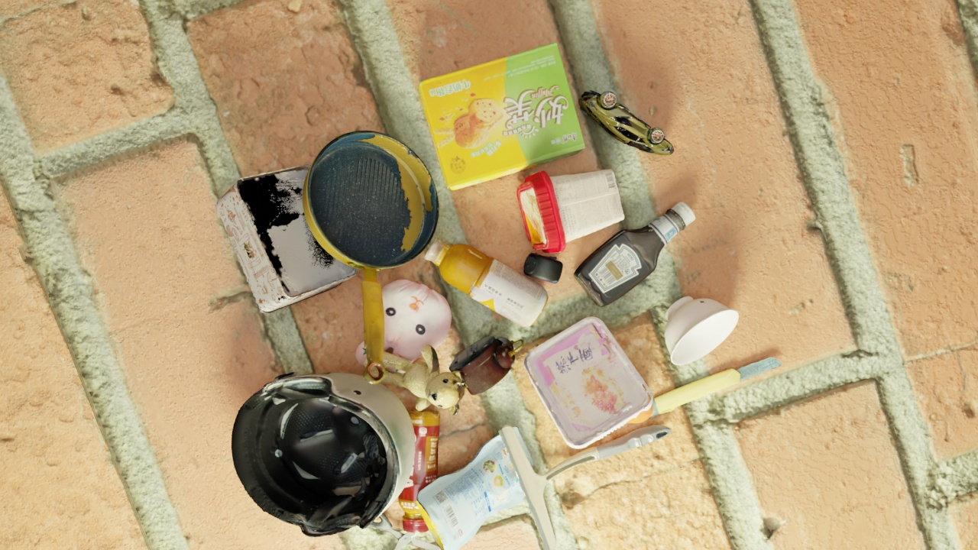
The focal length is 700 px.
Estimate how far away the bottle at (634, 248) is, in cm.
104.9
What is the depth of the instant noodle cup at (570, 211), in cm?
101.4
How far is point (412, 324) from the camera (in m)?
1.022
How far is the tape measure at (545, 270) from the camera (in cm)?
104.1
